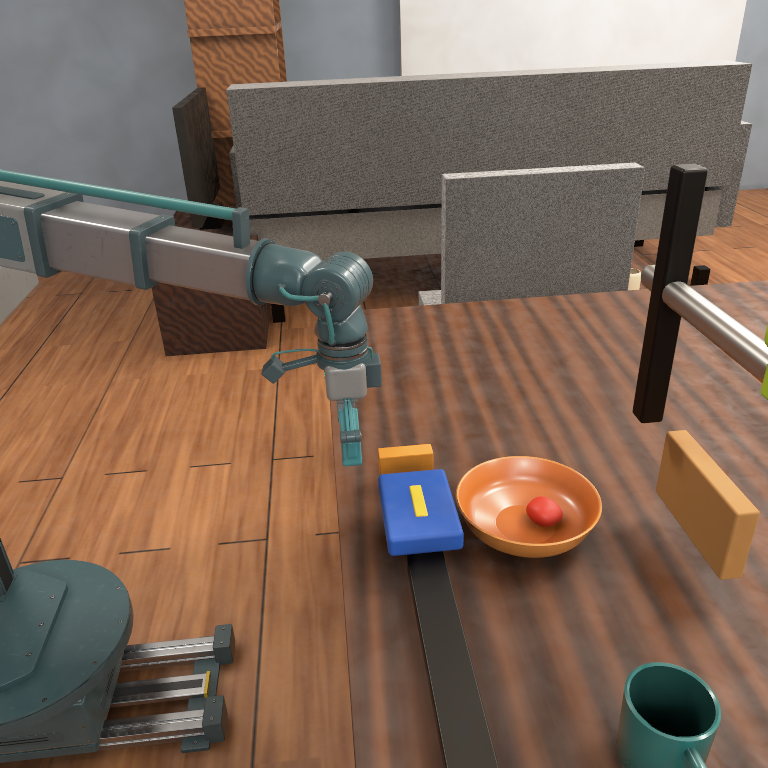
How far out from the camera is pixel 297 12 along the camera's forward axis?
448.1 cm

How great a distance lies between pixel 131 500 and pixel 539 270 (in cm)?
143.7

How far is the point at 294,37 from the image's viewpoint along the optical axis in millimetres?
4547

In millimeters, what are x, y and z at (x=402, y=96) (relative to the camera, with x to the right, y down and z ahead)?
(78, -1208, 2938)

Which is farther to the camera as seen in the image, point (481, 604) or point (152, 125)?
point (152, 125)

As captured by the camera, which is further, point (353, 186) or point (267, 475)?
point (353, 186)

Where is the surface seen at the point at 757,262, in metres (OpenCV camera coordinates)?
(2.101, -0.683, 3.933)

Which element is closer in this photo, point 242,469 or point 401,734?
point 401,734

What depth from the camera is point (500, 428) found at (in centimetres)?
111.4

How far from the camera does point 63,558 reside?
2.00 metres

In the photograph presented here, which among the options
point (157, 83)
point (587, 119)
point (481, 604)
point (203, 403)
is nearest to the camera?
point (481, 604)

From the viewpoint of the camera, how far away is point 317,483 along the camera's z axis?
2268 millimetres

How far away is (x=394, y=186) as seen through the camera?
3.11m

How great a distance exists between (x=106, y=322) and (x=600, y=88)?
256.4cm

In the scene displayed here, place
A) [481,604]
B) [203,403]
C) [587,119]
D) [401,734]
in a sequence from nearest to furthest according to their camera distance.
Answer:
[401,734] < [481,604] < [203,403] < [587,119]

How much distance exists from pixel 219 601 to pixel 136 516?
48.9 centimetres

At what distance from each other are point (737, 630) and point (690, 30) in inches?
196.58

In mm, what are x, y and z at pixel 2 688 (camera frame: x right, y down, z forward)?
(-723, 577, 1325)

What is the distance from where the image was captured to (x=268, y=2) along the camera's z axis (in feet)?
10.62

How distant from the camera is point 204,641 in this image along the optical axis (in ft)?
5.47

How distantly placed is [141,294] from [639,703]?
3.65m

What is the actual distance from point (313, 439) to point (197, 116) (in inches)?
62.71

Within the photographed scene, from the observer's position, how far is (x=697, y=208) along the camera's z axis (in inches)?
27.82
